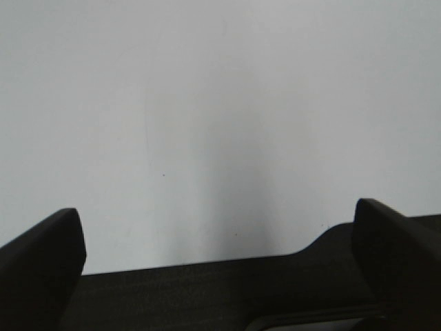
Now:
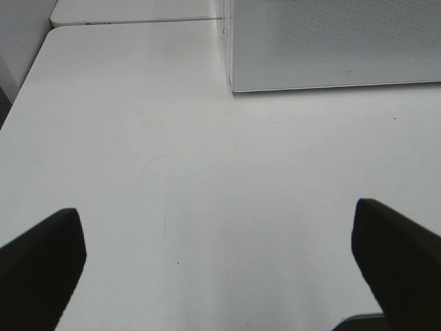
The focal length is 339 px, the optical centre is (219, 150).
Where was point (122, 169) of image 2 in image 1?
[86, 61]
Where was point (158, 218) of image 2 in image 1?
[134, 122]
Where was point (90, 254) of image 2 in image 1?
[63, 164]
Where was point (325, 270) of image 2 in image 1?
[315, 176]
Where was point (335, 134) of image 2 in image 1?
[342, 12]
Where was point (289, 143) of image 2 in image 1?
[286, 25]
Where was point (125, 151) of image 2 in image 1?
[85, 35]
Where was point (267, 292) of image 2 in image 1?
[254, 199]
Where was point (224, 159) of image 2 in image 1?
[208, 47]
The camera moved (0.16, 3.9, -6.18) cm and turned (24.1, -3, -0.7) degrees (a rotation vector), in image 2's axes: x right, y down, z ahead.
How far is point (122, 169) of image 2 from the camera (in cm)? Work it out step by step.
Same point in image 1: (86, 61)
Lens distortion: small
Corrected for the turn = (86, 61) rotated by (-24.1, 3, 0.7) degrees = (109, 205)
Disparity in y = 205 − 169 = 36 px
Pixels from centre = 205 − 150 = 55 px
Depth = (focal length × move down − pixels from centre × move ahead) ÷ disparity = (339 × 3.9 − 55 × (-6.18)) ÷ 36 = (1322.1 − (-339.9)) ÷ 36 = 1662 ÷ 36 = 46.2 cm
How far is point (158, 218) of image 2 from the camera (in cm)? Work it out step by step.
Same point in image 1: (134, 122)
Lens distortion: small
Corrected for the turn = (134, 122) rotated by (-24.1, 3, 0.7) degrees = (148, 268)
Disparity in y = 268 − 218 = 50 px
Pixels from centre = 268 − 150 = 118 px
Depth = (focal length × move down − pixels from centre × move ahead) ÷ disparity = (339 × 3.9 − 118 × (-6.18)) ÷ 50 = (1322.1 − (-729.24)) ÷ 50 = 2051.34 ÷ 50 = 41.0 cm
